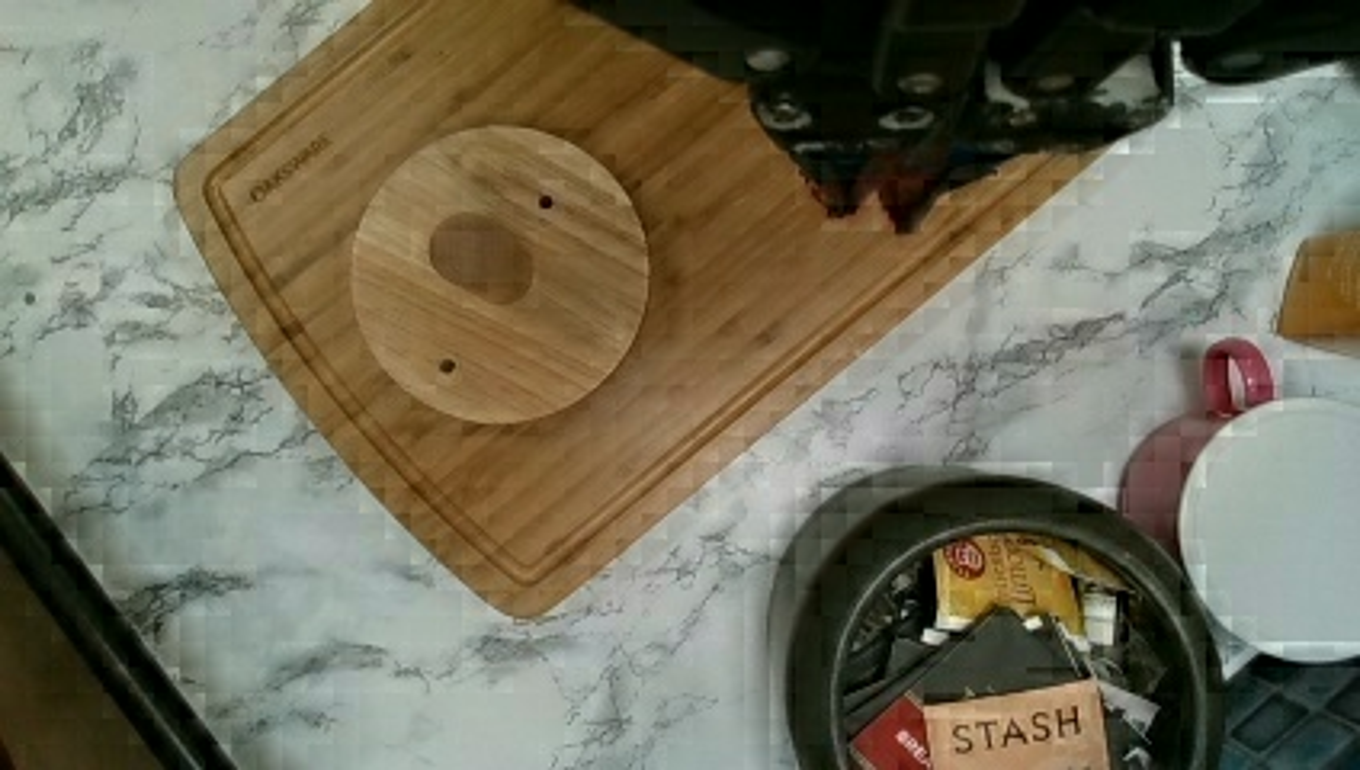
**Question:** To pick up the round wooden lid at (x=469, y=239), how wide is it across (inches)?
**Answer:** About 5.5 inches across.

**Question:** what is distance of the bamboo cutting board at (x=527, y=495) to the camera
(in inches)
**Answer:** Around 19.3 inches.

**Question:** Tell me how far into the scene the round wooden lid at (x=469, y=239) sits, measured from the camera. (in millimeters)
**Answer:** 407 millimeters, roughly.

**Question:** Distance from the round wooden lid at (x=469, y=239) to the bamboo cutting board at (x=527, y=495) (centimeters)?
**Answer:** Around 14.3 centimeters.

